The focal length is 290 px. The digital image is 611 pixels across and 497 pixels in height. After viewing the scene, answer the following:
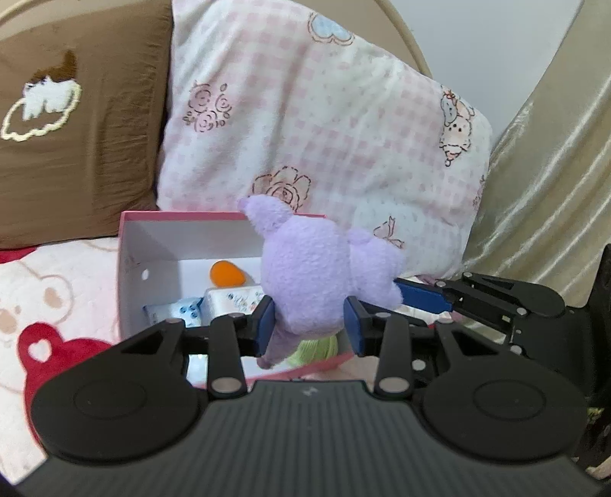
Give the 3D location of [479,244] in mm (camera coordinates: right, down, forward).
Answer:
(563, 29, 812)

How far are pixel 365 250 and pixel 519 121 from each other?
870 millimetres

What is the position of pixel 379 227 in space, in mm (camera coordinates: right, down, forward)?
(125, -14, 493)

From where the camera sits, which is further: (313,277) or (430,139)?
(430,139)

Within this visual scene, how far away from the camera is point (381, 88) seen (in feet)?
1.270

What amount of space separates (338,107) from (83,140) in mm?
363

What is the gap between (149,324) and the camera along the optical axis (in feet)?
1.025

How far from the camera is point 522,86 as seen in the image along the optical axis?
23.12 inches

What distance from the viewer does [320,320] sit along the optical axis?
0.464 ft

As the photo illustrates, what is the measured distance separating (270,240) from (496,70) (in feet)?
2.550

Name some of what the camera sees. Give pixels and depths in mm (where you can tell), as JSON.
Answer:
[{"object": "open pink box", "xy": [130, 245]}, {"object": "purple plush toy", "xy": [309, 275], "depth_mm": 148}, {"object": "shiny curtain", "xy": [542, 191], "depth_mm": 619}, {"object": "green yarn ball", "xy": [313, 350], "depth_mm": 323}, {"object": "bear-print bedspread", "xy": [50, 298]}, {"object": "pink checked pillow", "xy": [325, 126], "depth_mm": 398}]

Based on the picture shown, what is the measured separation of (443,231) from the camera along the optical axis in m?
0.536

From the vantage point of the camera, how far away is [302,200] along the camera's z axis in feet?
1.468

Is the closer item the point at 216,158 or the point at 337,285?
the point at 337,285

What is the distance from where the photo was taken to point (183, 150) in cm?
37.1

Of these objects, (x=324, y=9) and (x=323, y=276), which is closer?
(x=323, y=276)

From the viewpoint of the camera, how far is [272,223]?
169 millimetres

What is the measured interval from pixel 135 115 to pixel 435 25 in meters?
0.584
